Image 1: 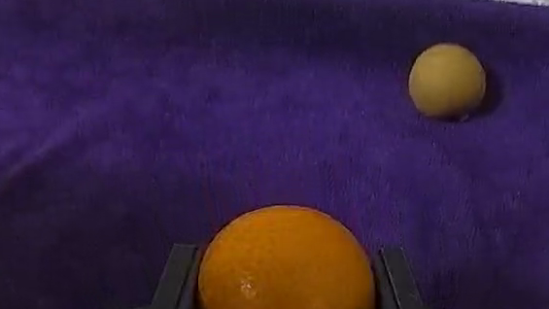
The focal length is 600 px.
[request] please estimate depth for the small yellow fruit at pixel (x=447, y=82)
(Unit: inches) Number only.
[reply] 8
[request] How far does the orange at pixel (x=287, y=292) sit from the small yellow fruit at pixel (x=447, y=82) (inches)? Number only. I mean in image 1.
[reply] 5
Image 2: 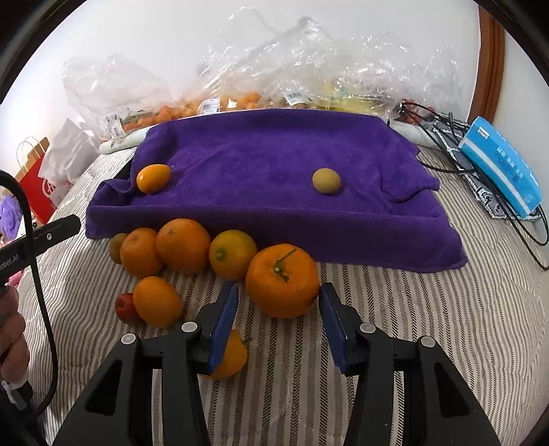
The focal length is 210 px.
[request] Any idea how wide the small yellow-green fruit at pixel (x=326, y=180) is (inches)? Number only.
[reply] 1
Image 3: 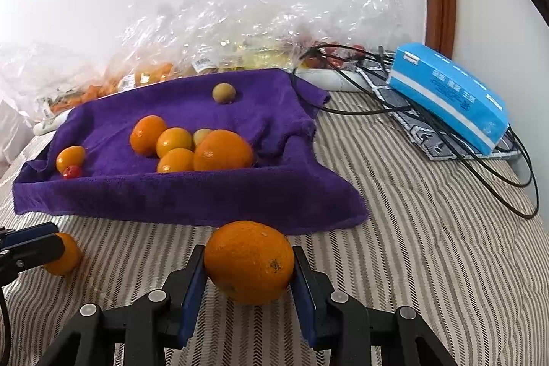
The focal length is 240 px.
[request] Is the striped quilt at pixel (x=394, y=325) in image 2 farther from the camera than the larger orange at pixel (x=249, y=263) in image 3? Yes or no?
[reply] yes
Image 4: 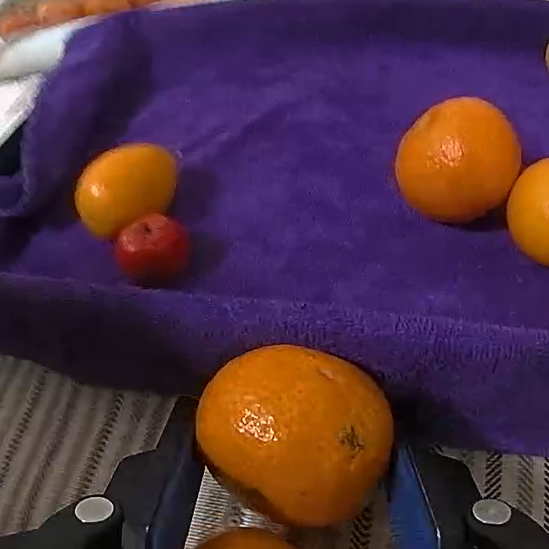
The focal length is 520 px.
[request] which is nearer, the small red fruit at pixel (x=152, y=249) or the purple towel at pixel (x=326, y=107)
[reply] small red fruit
